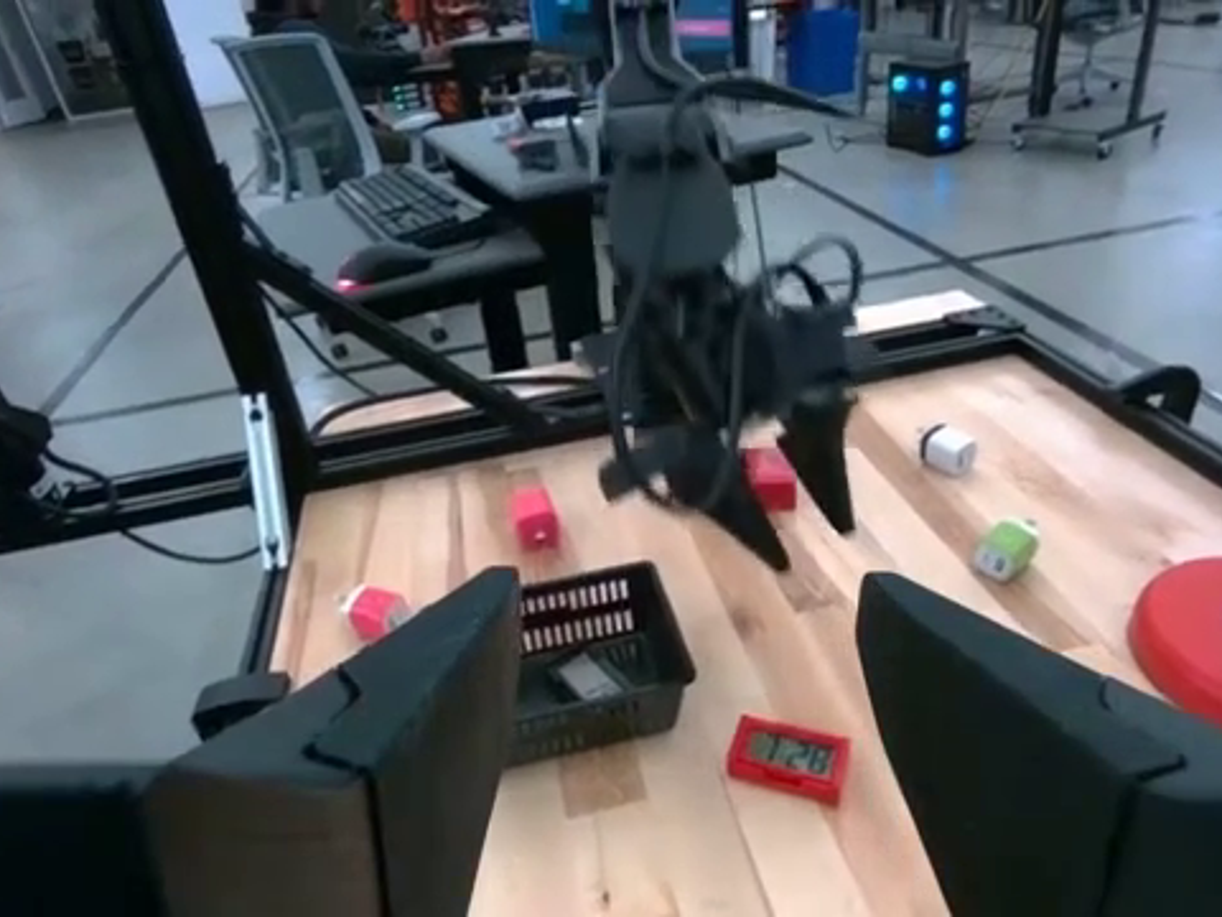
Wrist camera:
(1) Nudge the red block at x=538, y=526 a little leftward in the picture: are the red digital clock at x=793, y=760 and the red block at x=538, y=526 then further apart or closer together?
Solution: further apart
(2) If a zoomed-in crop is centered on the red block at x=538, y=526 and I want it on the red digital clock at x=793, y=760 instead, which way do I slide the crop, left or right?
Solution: right
